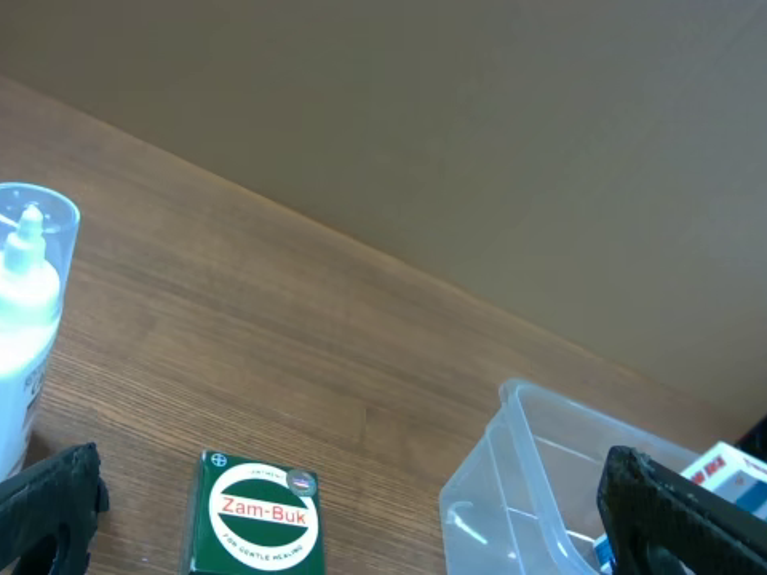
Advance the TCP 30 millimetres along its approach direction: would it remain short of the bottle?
yes
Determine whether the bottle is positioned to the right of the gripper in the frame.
no
